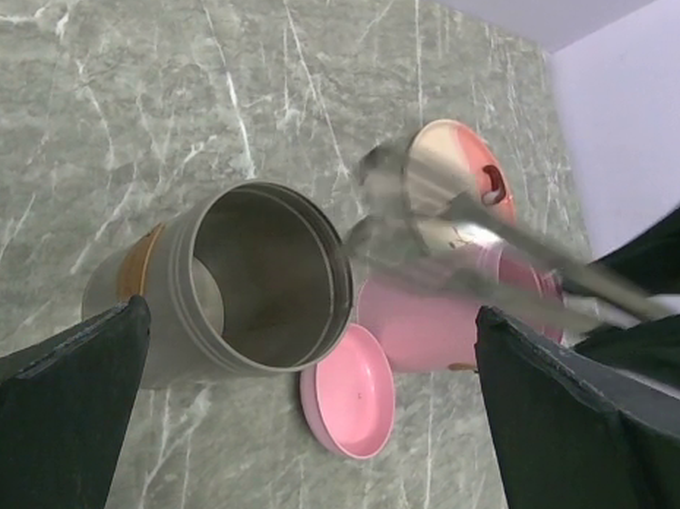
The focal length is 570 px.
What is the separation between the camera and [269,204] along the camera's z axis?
1.089 ft

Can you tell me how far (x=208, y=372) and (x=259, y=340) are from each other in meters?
0.096

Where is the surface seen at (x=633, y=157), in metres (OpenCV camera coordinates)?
(0.469, -0.155, 0.912)

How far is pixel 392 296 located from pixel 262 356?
0.593 feet

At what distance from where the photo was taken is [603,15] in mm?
897

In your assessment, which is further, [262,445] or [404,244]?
[262,445]

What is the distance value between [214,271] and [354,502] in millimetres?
235

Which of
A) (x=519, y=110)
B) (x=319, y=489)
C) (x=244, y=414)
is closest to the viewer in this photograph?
(x=244, y=414)

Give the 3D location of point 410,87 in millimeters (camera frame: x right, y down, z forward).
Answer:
(84, -200, 684)

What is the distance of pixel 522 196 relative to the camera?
2.650ft

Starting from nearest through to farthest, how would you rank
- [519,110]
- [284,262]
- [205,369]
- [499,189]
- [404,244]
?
[404,244]
[205,369]
[284,262]
[499,189]
[519,110]

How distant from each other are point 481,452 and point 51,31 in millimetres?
566

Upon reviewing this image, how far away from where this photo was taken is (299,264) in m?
0.365

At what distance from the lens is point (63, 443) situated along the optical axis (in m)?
0.104

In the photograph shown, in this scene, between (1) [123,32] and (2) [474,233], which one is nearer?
(2) [474,233]

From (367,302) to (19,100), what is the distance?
1.072ft

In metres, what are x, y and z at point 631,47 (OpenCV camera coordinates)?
(0.464, -0.330, 0.908)

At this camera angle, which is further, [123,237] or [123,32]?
[123,32]

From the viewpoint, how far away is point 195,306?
0.278 m

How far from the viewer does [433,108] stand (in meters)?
0.707

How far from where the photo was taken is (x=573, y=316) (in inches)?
11.78

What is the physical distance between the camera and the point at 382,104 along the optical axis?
2.106 ft

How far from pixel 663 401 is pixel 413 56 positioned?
2.208 ft
